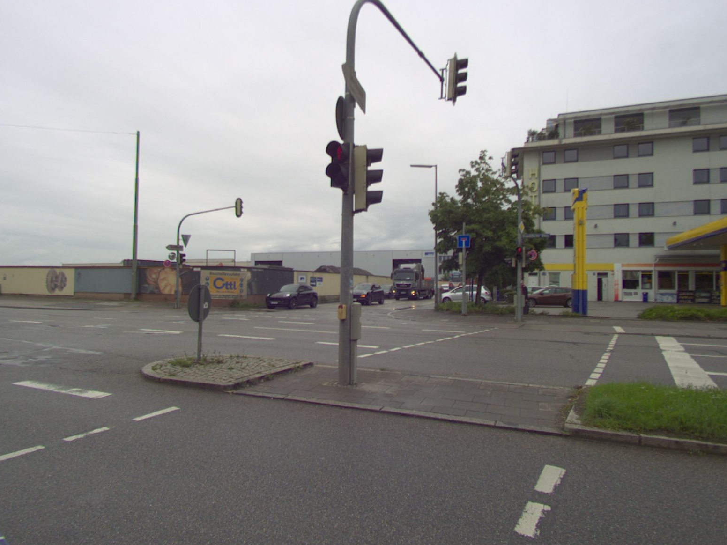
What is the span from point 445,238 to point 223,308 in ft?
46.7

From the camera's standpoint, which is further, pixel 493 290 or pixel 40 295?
pixel 493 290

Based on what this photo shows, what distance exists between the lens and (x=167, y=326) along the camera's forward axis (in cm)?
1518

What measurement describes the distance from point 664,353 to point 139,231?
98.0 feet

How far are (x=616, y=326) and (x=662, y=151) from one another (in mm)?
33569

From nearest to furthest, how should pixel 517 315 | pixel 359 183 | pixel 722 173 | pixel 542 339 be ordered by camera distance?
pixel 359 183
pixel 542 339
pixel 517 315
pixel 722 173

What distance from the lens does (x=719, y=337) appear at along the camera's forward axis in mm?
16062

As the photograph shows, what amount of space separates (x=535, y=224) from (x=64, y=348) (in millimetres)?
21991

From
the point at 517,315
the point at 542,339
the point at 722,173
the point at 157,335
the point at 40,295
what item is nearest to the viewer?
the point at 157,335

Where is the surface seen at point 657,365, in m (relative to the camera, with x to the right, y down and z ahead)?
(5.31, 1.65, 8.95)

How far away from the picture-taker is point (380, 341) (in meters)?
12.0

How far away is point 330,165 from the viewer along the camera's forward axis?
6.10 metres

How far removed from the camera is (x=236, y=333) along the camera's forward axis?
1301cm

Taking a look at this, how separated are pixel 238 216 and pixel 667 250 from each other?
38.0 meters

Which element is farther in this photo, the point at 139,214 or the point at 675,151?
the point at 675,151

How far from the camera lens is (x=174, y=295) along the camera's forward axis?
86.8 ft

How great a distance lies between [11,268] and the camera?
3530 centimetres

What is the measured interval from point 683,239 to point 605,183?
10.2 metres

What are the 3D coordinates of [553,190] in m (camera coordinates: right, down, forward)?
(18.79, -7.91, 47.97)

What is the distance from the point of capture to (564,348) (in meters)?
11.9

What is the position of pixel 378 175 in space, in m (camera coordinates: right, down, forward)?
(0.19, -1.25, 6.21)

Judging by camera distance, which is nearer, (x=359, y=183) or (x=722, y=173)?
(x=359, y=183)

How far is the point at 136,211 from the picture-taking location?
101ft
